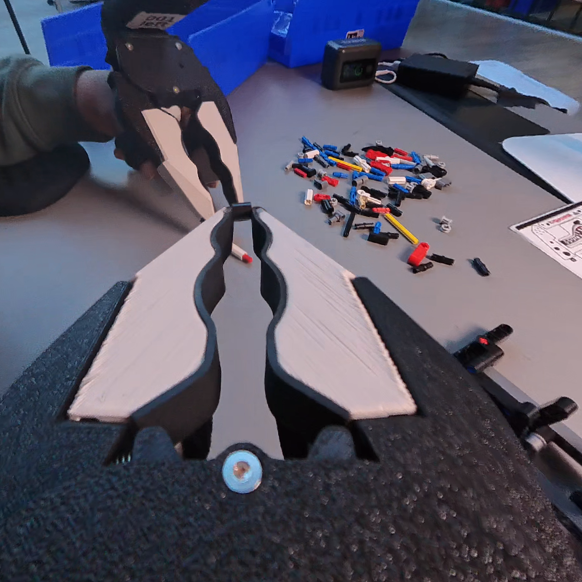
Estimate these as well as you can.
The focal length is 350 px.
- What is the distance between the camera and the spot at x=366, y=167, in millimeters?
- Maybe 366mm.
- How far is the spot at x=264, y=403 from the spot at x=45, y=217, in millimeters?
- Best guess: 254mm.
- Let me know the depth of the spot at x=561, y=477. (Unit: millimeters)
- 205mm, roughly.
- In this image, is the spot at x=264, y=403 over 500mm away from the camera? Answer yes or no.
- no
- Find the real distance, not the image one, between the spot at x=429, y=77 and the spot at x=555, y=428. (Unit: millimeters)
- Just about 506mm.
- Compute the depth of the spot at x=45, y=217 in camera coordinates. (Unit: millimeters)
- The spot at x=45, y=217 sits about 285mm away.
